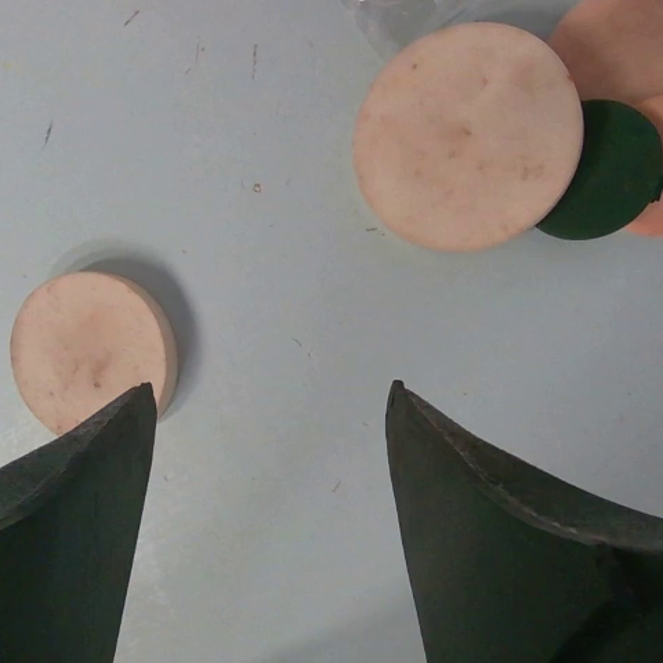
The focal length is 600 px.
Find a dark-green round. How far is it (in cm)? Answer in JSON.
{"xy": [616, 185], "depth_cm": 22.0}
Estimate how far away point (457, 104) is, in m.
0.233
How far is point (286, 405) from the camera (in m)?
0.283
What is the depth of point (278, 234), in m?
0.276
